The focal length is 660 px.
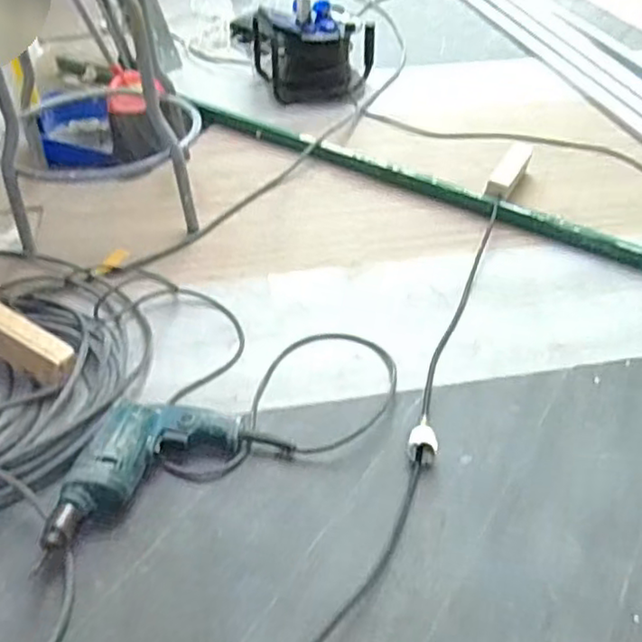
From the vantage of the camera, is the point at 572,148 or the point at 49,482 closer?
the point at 49,482

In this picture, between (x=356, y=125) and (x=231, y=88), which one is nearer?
(x=356, y=125)

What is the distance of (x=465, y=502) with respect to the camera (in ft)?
2.599

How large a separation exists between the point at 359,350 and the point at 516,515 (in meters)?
0.315

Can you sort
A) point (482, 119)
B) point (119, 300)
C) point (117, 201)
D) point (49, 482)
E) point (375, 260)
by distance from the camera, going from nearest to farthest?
1. point (49, 482)
2. point (119, 300)
3. point (375, 260)
4. point (117, 201)
5. point (482, 119)

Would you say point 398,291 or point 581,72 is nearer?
point 398,291

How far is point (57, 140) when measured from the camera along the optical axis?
141.3 centimetres

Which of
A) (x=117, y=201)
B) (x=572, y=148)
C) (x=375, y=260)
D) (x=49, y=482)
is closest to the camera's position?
(x=49, y=482)

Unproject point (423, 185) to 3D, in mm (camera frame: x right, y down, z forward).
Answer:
(198, -263, 1285)

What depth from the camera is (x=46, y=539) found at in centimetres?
70.8

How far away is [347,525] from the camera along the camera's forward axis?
765mm

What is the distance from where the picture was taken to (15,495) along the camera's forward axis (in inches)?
30.51

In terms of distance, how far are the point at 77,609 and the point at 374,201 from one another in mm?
862

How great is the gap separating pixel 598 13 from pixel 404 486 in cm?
191.6

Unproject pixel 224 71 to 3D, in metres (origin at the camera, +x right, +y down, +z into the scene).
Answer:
(-0.265, -0.684, 1.803)

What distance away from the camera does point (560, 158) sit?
141.6 cm

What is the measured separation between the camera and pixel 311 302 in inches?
41.51

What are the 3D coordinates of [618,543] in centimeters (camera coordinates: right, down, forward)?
(33.7, 25.1, 75.7)

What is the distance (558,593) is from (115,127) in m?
1.169

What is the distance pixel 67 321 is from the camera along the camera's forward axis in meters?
0.994

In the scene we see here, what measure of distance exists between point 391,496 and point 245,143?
935mm

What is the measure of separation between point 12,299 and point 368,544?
2.180 ft

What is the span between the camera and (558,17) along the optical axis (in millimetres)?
2131
